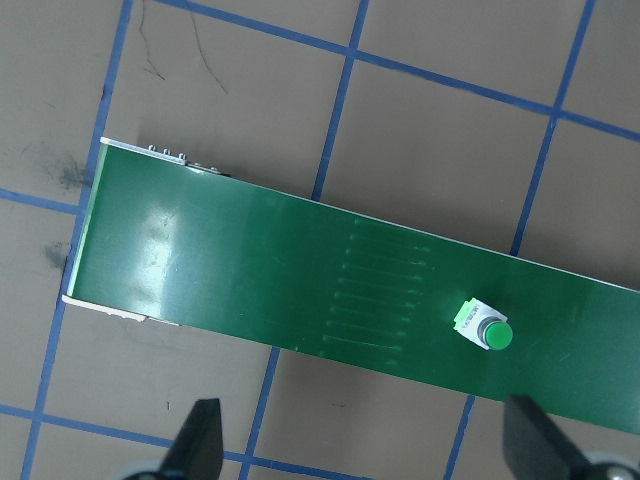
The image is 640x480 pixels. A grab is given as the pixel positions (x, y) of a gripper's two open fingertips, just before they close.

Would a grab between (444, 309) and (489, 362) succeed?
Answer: No

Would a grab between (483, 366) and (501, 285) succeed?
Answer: Yes

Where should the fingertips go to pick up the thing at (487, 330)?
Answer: [[464, 349], [497, 299]]

